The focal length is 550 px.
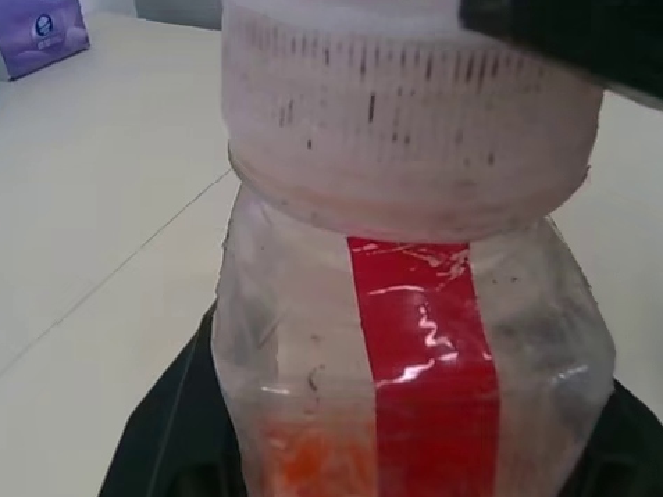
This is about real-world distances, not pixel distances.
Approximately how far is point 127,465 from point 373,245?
35mm

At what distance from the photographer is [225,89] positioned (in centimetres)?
6.1

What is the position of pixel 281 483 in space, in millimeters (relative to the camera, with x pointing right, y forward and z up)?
(-5, 59, -26)

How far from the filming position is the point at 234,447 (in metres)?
0.059

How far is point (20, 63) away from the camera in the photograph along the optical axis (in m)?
0.598

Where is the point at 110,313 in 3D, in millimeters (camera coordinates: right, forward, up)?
(-122, 303, -36)

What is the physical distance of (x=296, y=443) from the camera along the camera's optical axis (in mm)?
57

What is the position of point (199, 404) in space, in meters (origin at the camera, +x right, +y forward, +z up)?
(-0.015, 0.063, -0.018)

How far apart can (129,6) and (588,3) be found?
0.942 meters

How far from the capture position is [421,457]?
56mm

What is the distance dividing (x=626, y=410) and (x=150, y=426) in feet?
0.178

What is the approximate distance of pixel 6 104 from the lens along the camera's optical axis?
1.766ft

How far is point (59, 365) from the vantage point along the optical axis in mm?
273

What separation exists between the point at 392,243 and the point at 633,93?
2.8cm

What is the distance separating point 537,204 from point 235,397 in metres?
0.038

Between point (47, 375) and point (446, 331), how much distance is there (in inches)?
10.52

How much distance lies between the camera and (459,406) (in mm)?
53

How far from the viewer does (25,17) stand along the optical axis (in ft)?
1.954
